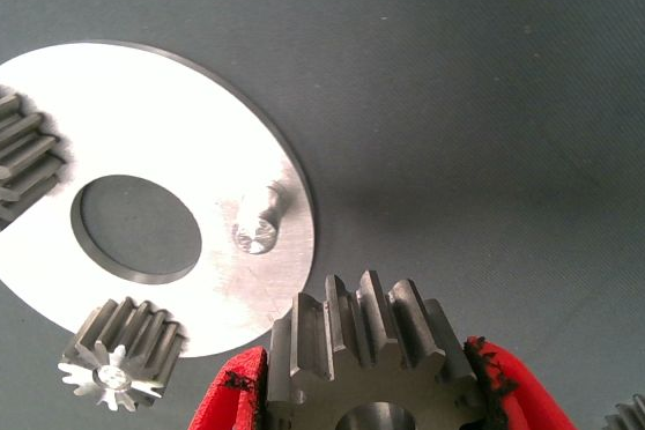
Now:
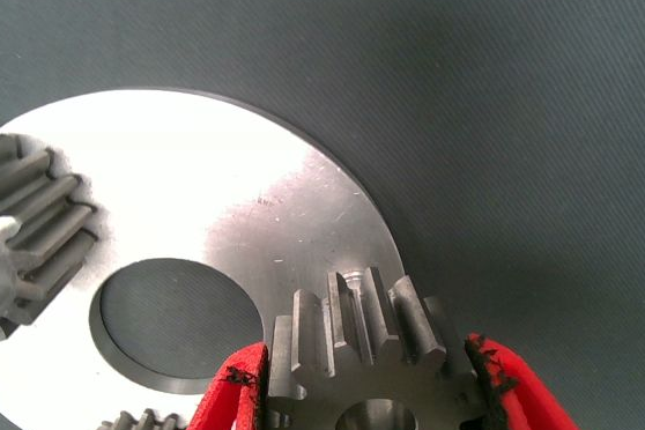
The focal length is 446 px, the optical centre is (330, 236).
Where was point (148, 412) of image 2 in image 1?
[128, 299]
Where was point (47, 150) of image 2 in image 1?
[16, 95]
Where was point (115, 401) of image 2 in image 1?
[100, 290]
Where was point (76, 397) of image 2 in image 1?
[72, 287]
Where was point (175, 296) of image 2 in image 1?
[132, 206]
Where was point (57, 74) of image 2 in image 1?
[14, 35]
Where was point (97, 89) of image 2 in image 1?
[45, 45]
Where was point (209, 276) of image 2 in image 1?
[153, 189]
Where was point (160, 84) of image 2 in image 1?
[90, 39]
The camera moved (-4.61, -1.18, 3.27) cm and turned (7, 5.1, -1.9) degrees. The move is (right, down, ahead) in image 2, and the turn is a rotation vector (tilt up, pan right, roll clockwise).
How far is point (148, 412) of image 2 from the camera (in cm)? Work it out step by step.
In image 1: (128, 299)
Lens distortion: small
Without the rotation = (128, 299) rotated by (-7, -5.1, 1.9) degrees = (69, 352)
Shift in x = 69 - 148 = -79 px
Pixels from centre = 69 - 330 = -261 px
Depth = (focal length · move right - pixels from centre · move ahead) / shift = (446 · (-4.61) - (-261) · 3.27) / (-79) = (-2056.06 - (-853.47)) / (-79) = -1202.59 / (-79) = 15.2 cm
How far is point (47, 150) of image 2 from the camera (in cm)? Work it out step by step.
In image 1: (16, 95)
Lens distortion: small
Without the rotation = (16, 95) rotated by (-7, -5.1, 1.9) degrees = (-31, 134)
Shift in x = -31 - 47 = -78 px
Pixels from centre = -31 - 330 = -361 px
Depth = (focal length · move right - pixels from centre · move ahead) / shift = (446 · (-4.61) - (-361) · 3.27) / (-78) = (-2056.06 - (-1180.47)) / (-78) = -875.59 / (-78) = 11.2 cm
